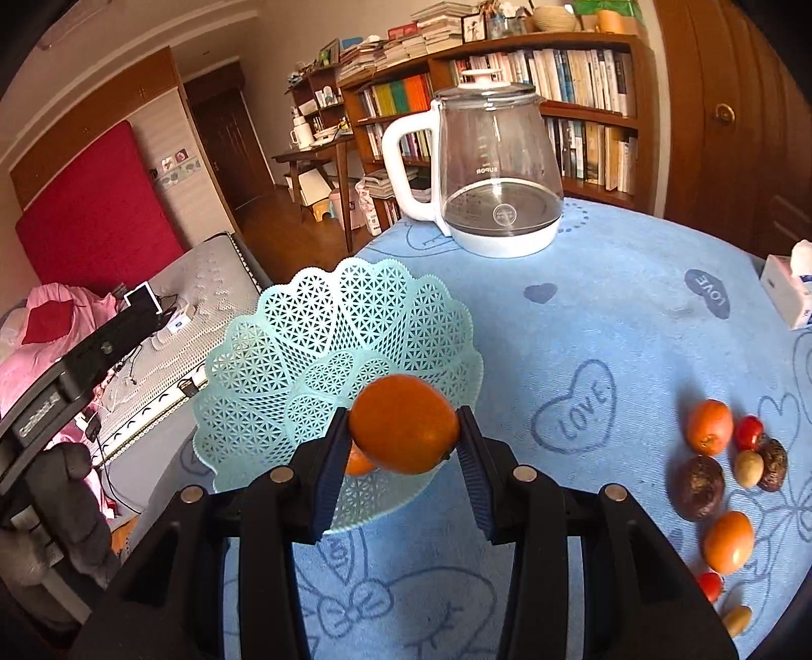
Is `depth(the white handle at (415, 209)) - depth(the smooth orange at (404, 425))` positive or negative?
positive

With equal real widths, which would appear narrower in the image: the smooth orange at (404, 425) or the white handle?
the white handle

